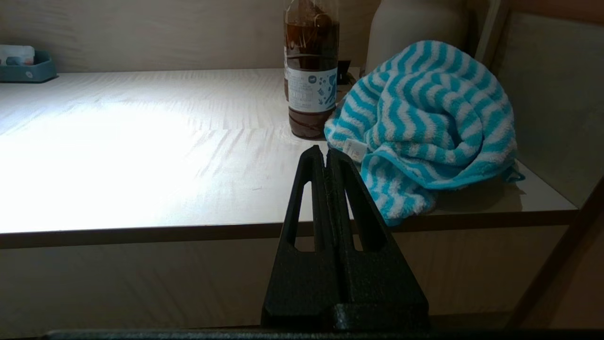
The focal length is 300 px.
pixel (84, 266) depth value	29.9 centimeters
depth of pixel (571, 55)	29.7 centimeters
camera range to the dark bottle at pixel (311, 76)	37.6 centimeters
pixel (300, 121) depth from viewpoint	41.2 centimeters
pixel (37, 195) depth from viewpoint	32.2 centimeters
